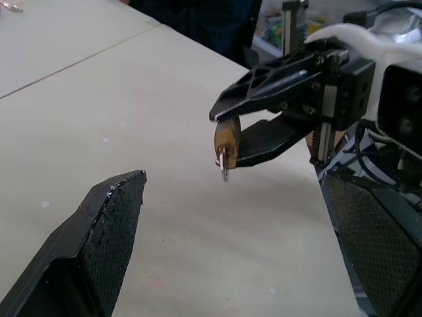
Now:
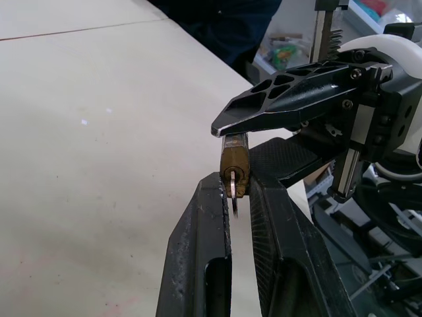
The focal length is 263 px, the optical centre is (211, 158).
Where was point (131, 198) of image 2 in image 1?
[157, 195]
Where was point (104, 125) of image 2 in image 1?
[124, 138]
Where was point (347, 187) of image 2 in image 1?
[325, 154]
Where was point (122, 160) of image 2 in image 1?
[144, 165]
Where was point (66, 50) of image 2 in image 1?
[80, 79]
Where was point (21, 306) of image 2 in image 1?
hidden
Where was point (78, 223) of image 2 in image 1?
hidden
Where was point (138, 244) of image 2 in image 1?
[169, 229]
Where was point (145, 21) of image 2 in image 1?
[140, 32]
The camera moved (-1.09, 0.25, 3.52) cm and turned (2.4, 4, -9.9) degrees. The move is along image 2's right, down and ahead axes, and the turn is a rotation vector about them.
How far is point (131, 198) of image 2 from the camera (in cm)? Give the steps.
In image 1: (157, 195)
Lens distortion: small
Without the rotation = (157, 195) rotated by (-2.4, -4, 9.9) degrees = (131, 195)
Shift in y = 195 - 198 = -3 px, too small to triangulate
Depth ≈ 18.7 cm
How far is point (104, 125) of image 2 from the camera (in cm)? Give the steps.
In image 1: (124, 138)
Lens distortion: small
Without the rotation = (124, 138) rotated by (-2.4, -4, 9.9) degrees = (107, 132)
Shift in y = 132 - 125 = 7 px, too small to triangulate
Depth ≈ 22.3 cm
